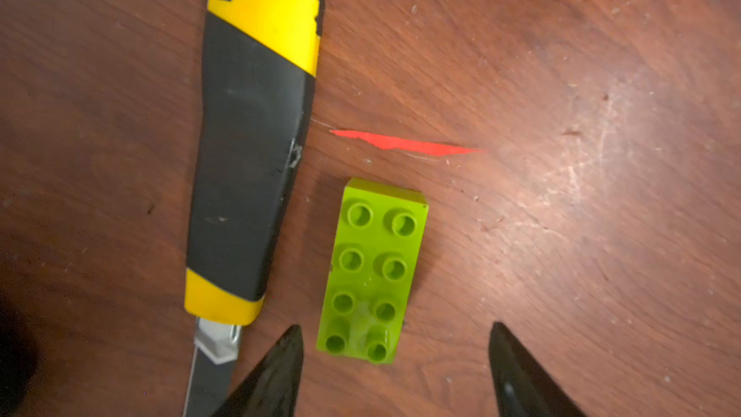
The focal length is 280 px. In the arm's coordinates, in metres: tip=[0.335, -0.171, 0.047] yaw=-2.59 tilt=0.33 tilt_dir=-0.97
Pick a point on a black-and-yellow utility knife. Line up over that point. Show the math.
Black-and-yellow utility knife: pixel (255, 129)
Going straight down, the gripper lands at: (400, 306)
Offset right in the image ≈ -0.053 m
Offset up in the image ≈ 0.063 m
Image right, in the arm's axes = (cos(yaw), sin(yaw)) = (cos(-2.59), sin(-2.59)) = (-0.852, -0.524)
Image up, in the arm's axes = (-sin(yaw), cos(yaw)) = (0.524, -0.852)
Move = offset right × image right + offset up × image up = -0.053 × (-0.852, -0.524) + 0.063 × (0.524, -0.852) = (0.078, -0.026) m
Target = tip + move = (0.335, -0.171) + (0.078, -0.026) = (0.413, -0.197) m
Length of the move = √(0.078² + (-0.026)²) = 0.082 m
Lined up already (within 0.02 m)? 0.082 ≥ 0.02, so no
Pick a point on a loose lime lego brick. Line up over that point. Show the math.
Loose lime lego brick: pixel (373, 270)
Going straight down, the gripper lands at: (400, 306)
Offset right in the image ≈ -0.011 m
Offset up in the image ≈ 0.013 m
Image right, in the arm's axes = (cos(yaw), sin(yaw)) = (cos(-2.59), sin(-2.59)) = (-0.852, -0.524)
Image up, in the arm's axes = (-sin(yaw), cos(yaw)) = (0.524, -0.852)
Move = offset right × image right + offset up × image up = -0.011 × (-0.852, -0.524) + 0.013 × (0.524, -0.852) = (0.016, -0.005) m
Target = tip + move = (0.335, -0.171) + (0.016, -0.005) = (0.351, -0.176) m
Length of the move = √(0.016² + (-0.005)²) = 0.017 m
Lined up already (within 0.02 m)? 0.017 < 0.02, so yes
